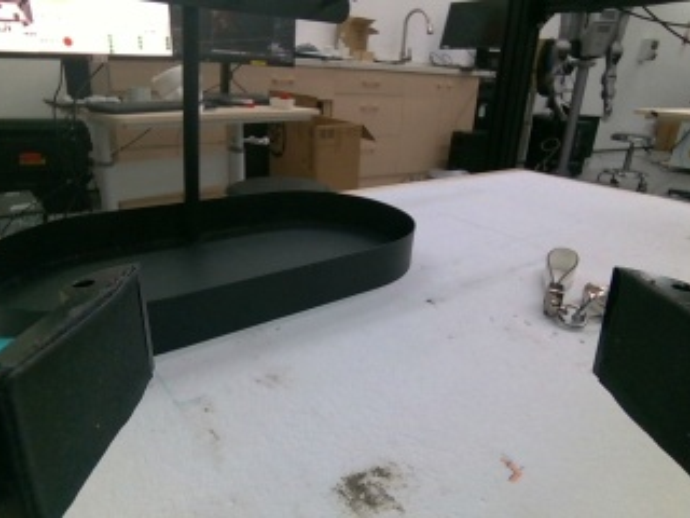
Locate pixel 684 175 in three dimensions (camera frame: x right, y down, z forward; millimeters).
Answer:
(2443, -599, 3455)

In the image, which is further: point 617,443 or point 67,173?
point 67,173

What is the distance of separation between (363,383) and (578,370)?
0.370ft

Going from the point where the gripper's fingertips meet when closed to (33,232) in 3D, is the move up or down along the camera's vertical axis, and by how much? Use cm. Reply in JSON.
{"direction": "up", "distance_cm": 2.4}

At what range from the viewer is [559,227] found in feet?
1.751

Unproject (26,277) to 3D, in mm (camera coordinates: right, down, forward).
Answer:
(-200, 12, 282)

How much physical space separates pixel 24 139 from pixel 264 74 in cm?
124.4

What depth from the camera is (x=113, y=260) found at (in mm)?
327

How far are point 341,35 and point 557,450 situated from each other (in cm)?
282.6

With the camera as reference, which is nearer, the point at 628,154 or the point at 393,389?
the point at 393,389

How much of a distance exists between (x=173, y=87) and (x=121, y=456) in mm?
1865

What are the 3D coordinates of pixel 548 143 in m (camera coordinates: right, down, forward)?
(1.401, -0.797, 3.277)

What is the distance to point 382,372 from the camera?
222 mm

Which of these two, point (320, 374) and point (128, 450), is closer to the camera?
point (128, 450)

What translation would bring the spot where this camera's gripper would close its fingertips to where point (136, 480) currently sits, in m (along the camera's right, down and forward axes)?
(-0.073, 0.066, 0.035)

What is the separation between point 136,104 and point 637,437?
1.641 metres

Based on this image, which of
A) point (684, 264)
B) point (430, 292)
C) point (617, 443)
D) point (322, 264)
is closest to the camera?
point (617, 443)

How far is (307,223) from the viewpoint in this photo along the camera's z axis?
43.0cm

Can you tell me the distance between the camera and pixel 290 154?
7.381 ft

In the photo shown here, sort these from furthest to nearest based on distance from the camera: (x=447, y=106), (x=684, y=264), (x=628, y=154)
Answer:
(x=628, y=154) → (x=447, y=106) → (x=684, y=264)

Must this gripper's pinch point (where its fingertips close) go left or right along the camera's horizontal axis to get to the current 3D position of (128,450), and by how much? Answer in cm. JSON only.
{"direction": "left", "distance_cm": 8.1}

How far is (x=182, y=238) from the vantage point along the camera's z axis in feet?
1.212

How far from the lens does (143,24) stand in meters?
1.574

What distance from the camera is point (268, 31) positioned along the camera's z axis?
6.084ft

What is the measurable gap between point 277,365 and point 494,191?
0.571m

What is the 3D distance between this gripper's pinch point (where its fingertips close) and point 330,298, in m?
0.179

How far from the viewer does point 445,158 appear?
10.424ft
